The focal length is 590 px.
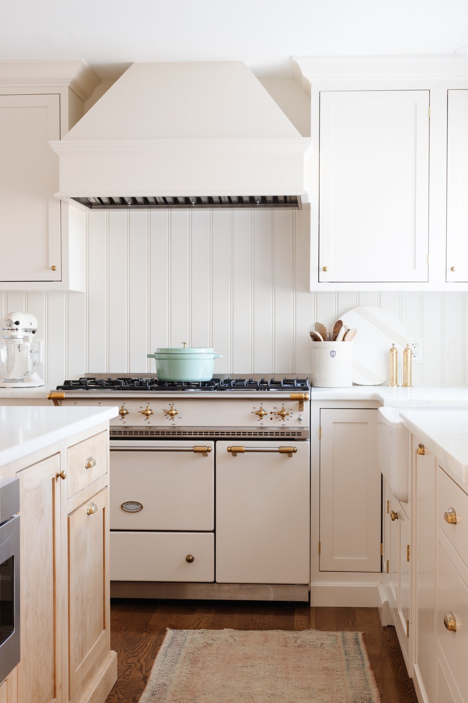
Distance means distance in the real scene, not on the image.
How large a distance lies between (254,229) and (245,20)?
99 centimetres

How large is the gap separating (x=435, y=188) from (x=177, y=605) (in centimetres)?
221

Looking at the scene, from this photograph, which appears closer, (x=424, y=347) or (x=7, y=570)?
(x=7, y=570)

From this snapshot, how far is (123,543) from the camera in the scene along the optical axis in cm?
257

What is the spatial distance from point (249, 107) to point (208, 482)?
5.60 feet

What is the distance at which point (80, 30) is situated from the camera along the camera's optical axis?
2549 millimetres

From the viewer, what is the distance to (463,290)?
9.09 ft

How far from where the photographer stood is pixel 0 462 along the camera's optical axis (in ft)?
3.76

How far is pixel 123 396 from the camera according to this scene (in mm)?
2580

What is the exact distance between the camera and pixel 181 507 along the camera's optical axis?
2.56m

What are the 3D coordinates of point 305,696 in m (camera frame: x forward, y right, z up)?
(1.90, 0.23, -1.10)

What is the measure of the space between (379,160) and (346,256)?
0.47m

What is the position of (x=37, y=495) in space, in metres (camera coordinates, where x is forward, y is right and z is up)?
(1.36, -0.45, -0.33)

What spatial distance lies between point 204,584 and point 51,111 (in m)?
2.32

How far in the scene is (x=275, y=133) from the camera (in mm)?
2678

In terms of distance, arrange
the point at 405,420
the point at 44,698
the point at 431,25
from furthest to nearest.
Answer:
the point at 431,25, the point at 405,420, the point at 44,698

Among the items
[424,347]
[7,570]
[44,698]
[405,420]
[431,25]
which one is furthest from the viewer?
[424,347]

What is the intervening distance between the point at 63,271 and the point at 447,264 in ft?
6.05

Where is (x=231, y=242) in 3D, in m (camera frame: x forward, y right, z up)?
(3.16, -0.01, 0.58)

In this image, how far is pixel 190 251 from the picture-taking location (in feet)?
10.4

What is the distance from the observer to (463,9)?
2318mm

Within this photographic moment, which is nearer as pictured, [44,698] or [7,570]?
[7,570]
